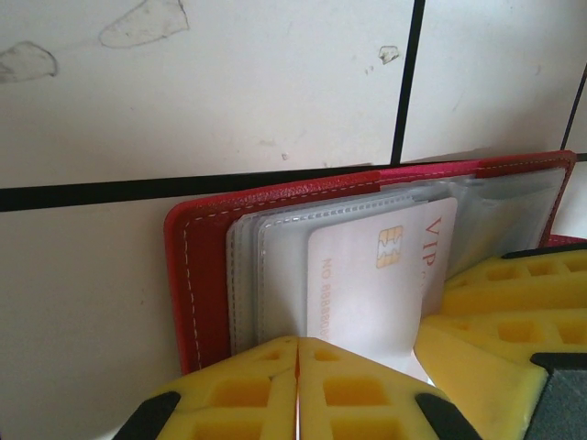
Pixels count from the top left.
[request] By what amount is the spot at (415,354) deeper than the spot at (309,21)?
1: 22 millimetres
2: 45 millimetres
[reply] 2
[request] Give me the depth of the open card holder near (197,276).
1: 29 millimetres
2: 76 millimetres
3: 124 millimetres
4: 47 millimetres
[reply] 2
[request] What distance is the spot at (260,76) from the camera at?
1: 162 millimetres
2: 75 millimetres
[reply] 2
[request] Taking 50 millimetres as the threshold, is the spot at (260,114) beyond it from the camera?
1: No
2: Yes
[reply] 2
[request] How far from the camera would you say the spot at (87,148) is?
1: 63 millimetres
2: 39 millimetres
[reply] 1
[request] Please tell me the depth of the spot at (304,125) as seen from the camera.
1: 28 millimetres
2: 84 millimetres
3: 49 millimetres
[reply] 2
[request] I need the actual distance from the open card holder near (197,276) to the spot at (348,403), not the on-screen one.
1: 23 millimetres
2: 13 millimetres
3: 7 millimetres
4: 40 millimetres
[reply] 4
[request] What's the depth of the spot at (348,403) in this frame?
1: 45 millimetres
2: 71 millimetres
3: 112 millimetres
[reply] 2
